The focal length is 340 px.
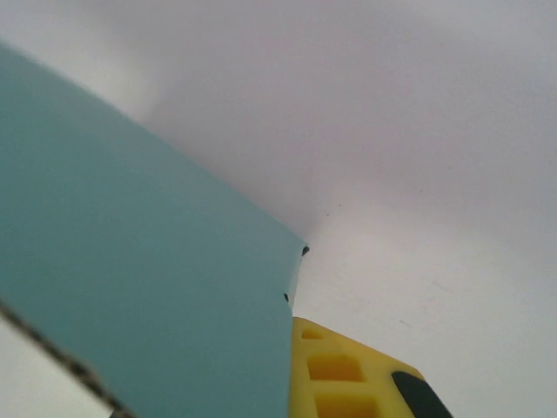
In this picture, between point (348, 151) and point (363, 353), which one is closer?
point (363, 353)

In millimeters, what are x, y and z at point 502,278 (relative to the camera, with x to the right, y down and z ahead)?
(142, 45, 216)

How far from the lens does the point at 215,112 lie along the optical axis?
23.9 cm

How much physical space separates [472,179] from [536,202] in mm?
43

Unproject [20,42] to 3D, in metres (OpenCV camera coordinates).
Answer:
(-0.196, -0.125, 0.254)

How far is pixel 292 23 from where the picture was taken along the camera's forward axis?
9.45 inches

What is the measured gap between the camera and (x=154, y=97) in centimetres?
24.3

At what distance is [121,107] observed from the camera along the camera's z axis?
0.244 metres

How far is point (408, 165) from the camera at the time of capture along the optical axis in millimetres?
226

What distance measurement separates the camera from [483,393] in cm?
21.1

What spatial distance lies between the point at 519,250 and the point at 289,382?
0.713 feet

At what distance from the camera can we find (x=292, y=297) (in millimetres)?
216

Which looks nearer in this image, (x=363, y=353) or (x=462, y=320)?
(x=363, y=353)

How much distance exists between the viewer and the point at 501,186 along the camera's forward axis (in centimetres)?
22.1

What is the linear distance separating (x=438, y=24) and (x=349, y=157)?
0.112 meters

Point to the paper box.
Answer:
[130,261]

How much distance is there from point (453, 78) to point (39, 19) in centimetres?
30.6

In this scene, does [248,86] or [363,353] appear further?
[248,86]
